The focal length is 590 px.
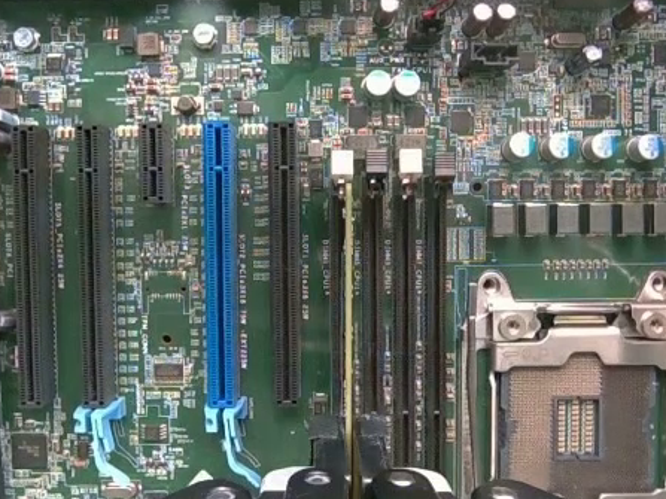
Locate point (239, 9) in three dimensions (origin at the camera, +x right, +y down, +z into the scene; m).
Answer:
(-0.031, -0.078, 0.189)

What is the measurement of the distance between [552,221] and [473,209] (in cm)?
2.5

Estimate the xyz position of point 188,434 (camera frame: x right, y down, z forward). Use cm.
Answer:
(-4.8, 6.2, 19.5)

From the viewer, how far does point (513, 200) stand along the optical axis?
0.193 metres

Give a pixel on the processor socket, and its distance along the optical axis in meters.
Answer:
(581,408), 0.195 meters

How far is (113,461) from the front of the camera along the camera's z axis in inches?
7.69

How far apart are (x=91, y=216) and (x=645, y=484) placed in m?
0.202

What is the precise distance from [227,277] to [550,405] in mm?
114

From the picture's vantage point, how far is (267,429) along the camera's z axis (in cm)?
19.6

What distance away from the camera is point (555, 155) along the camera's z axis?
7.33 inches

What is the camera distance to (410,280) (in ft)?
0.631

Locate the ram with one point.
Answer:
[349,319]

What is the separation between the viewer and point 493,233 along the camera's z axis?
189 millimetres

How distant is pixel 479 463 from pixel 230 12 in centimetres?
16.9

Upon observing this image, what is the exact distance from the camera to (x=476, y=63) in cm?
18.2

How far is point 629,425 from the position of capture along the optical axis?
19.6 centimetres
